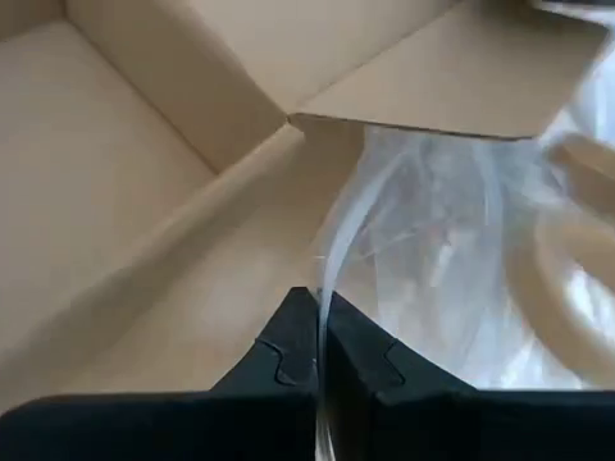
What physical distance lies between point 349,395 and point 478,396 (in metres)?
0.038

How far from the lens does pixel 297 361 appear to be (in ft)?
0.216

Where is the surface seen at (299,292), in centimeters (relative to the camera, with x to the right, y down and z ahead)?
(-0.2, 1.5, 10.0)

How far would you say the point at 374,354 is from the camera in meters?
0.070

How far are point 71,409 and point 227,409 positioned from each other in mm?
13

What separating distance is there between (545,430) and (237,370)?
0.132 ft

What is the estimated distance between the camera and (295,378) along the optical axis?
0.199ft

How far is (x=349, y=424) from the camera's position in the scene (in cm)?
7.2

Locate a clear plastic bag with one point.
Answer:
[441, 270]

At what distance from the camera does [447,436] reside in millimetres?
41

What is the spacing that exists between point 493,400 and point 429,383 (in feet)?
0.083

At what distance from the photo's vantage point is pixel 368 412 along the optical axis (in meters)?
0.062

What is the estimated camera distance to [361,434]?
65 mm

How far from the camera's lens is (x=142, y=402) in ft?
0.110

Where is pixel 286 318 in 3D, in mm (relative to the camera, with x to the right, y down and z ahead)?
(-4, 18, 83)
